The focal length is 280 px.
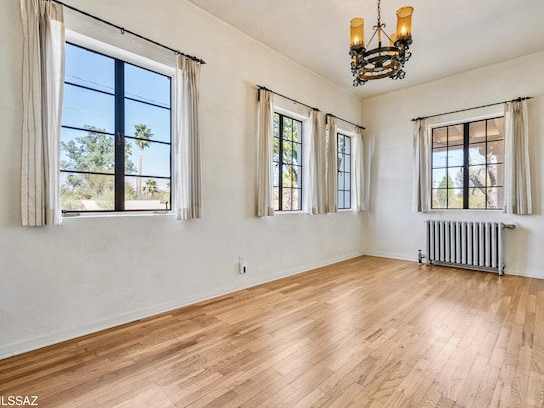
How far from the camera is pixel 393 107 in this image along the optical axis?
5911mm

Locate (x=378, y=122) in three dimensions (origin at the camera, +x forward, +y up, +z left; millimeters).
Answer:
(6122, 1790, -2350)

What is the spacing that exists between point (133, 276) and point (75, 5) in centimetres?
253

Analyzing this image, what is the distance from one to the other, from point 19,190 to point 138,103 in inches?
53.6

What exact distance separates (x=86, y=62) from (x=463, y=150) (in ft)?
19.5

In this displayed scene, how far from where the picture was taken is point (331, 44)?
4.14 meters

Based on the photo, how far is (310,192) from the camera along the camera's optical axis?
4.76 meters

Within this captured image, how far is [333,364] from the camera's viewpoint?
199 centimetres

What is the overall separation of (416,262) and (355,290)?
2479mm

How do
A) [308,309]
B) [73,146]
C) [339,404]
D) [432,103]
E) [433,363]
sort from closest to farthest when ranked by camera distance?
[339,404]
[433,363]
[73,146]
[308,309]
[432,103]

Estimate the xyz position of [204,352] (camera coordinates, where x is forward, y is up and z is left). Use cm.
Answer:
(215, -116, 53)

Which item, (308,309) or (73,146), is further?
(308,309)

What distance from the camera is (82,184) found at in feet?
8.46

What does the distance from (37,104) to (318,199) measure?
3.83 m

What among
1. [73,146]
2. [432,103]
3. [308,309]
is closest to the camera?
[73,146]

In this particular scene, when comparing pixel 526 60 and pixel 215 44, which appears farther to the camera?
pixel 526 60

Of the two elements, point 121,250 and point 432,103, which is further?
point 432,103

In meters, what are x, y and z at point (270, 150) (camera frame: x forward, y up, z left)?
(4.03, 0.77, 0.02)

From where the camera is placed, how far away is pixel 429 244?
526cm

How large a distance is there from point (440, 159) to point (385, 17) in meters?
3.09

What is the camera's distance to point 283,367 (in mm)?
1949

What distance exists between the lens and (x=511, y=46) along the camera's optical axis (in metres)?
4.20

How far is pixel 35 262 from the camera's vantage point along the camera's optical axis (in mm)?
2232
